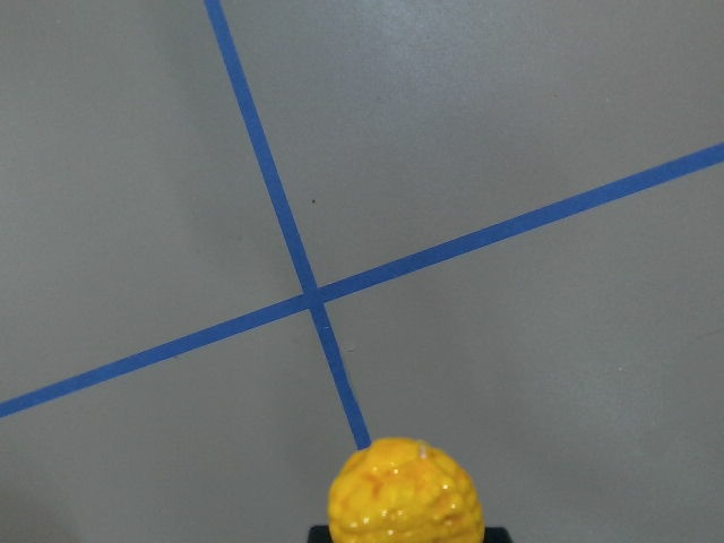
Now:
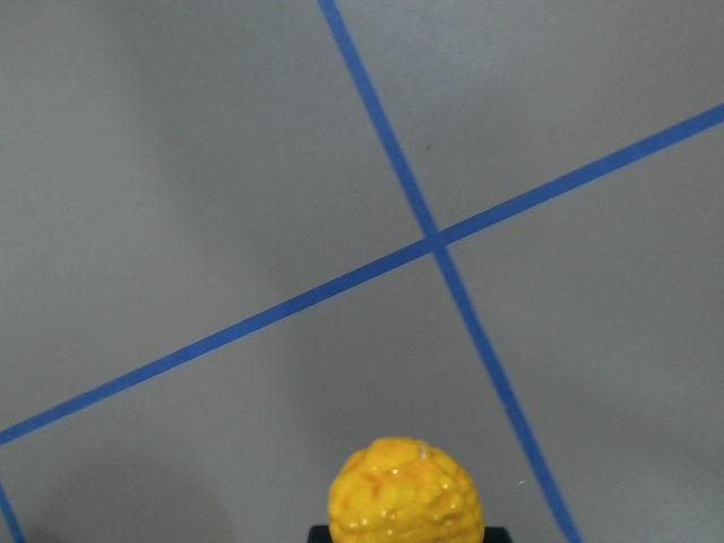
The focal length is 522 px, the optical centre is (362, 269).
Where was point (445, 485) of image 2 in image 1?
moved
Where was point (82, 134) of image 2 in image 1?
out of view
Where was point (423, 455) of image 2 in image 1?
moved
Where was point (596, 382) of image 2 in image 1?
hidden
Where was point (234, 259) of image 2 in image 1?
[64, 325]
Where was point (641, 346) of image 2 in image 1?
hidden
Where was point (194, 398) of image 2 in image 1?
[12, 457]
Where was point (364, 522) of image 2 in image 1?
moved
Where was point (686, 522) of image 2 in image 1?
out of view
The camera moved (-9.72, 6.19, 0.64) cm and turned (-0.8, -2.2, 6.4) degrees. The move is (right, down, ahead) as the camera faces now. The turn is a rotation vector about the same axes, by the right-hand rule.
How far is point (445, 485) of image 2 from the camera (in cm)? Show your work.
Same point in image 1: it moved, so can't triangulate
Estimated depth ≈ 13.7 cm
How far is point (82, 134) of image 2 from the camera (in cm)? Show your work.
Same point in image 1: out of view, so can't triangulate
Estimated depth ≈ 37.3 cm
